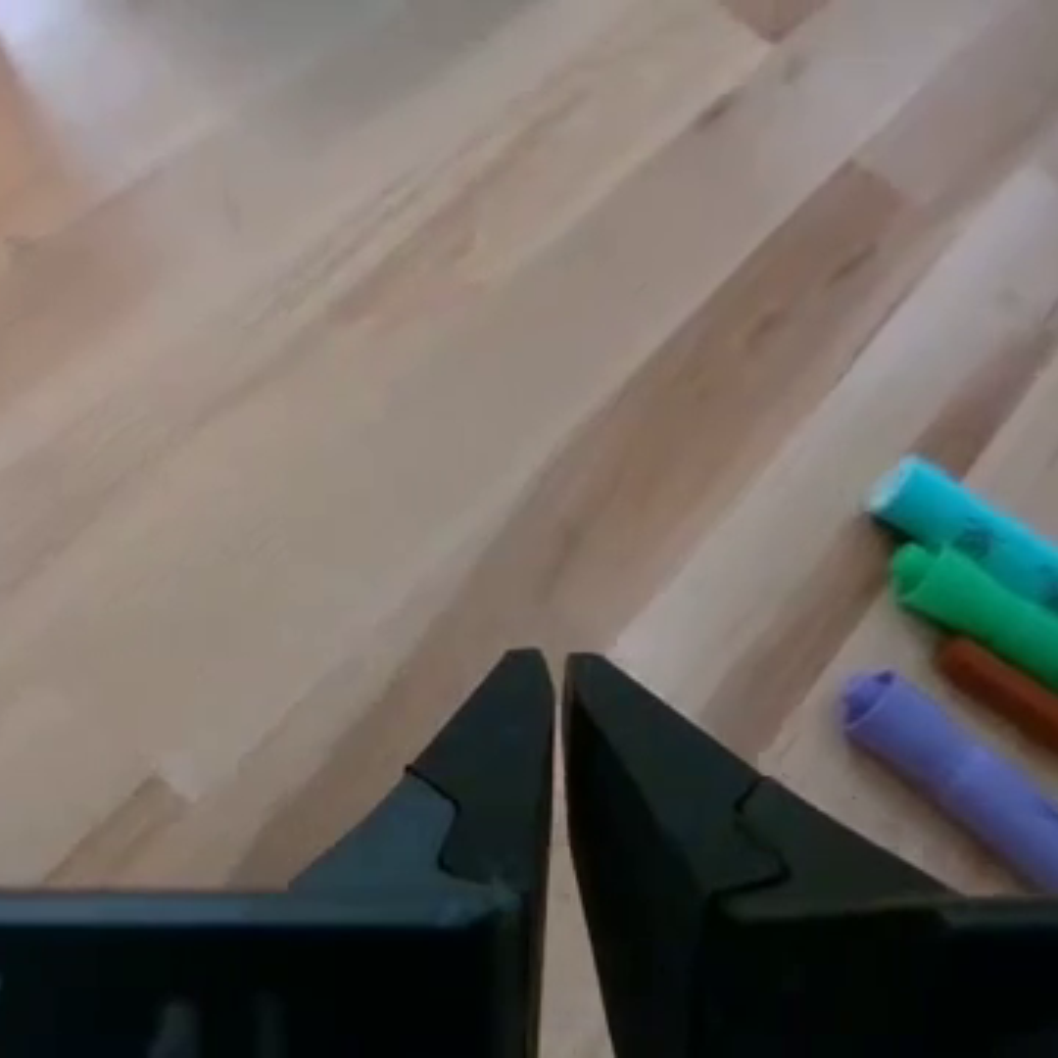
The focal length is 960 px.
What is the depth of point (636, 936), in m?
0.076
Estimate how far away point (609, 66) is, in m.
0.305
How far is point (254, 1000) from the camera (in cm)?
3.5
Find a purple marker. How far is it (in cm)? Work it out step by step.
Pixel: (897, 721)
Edge pixels: (973, 829), (1019, 772)
Apparent size = √((1019 − 973)² + (829 − 772)²) = 73 px
True size ≈ 1.7 cm
Distance from the camera = focal length × true size / apparent size = 960 × 1.7 / 73 = 22.4 cm
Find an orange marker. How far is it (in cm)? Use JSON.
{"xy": [1015, 695], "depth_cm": 23.5}
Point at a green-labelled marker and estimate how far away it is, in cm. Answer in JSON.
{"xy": [950, 592], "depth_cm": 23.7}
